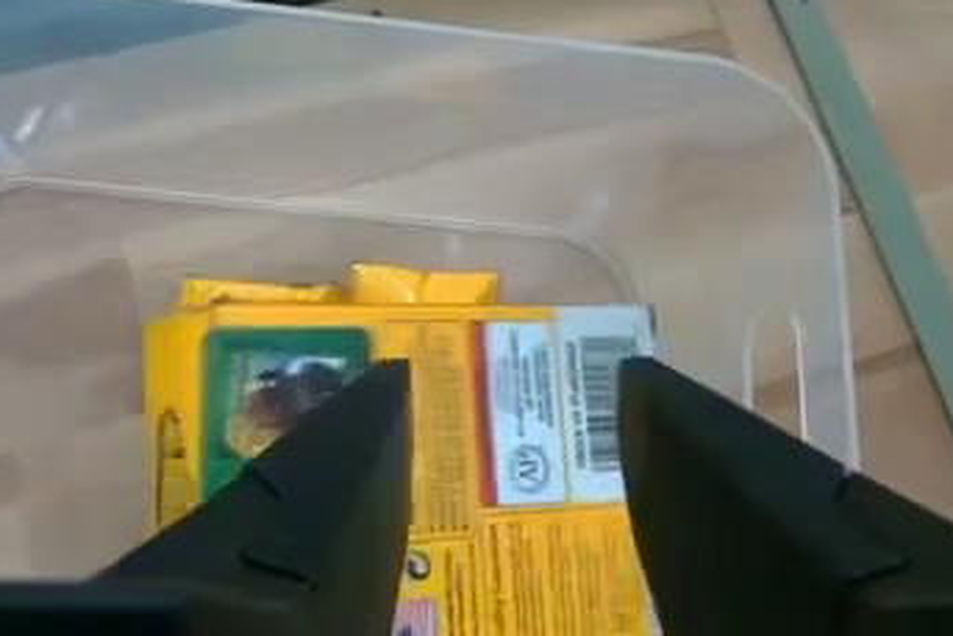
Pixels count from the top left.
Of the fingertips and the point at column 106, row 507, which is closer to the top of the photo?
The fingertips.
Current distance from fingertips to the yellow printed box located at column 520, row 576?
Around 8.4cm.
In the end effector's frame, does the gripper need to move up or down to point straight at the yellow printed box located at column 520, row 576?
Down.
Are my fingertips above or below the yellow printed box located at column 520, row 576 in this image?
Above.
